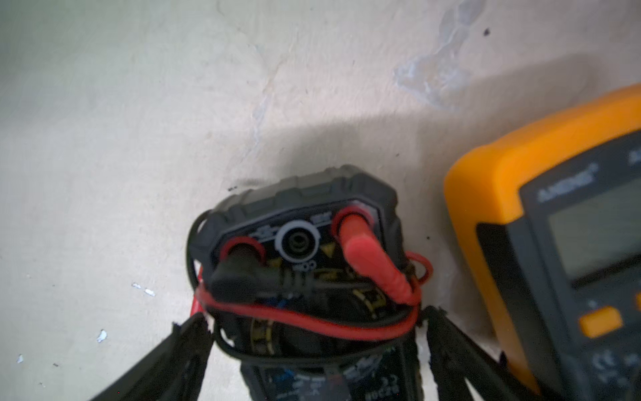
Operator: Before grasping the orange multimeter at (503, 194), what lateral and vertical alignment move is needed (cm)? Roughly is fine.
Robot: Right 5 cm; up 6 cm
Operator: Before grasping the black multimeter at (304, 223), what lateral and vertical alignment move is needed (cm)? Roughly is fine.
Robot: Left 0 cm; up 5 cm
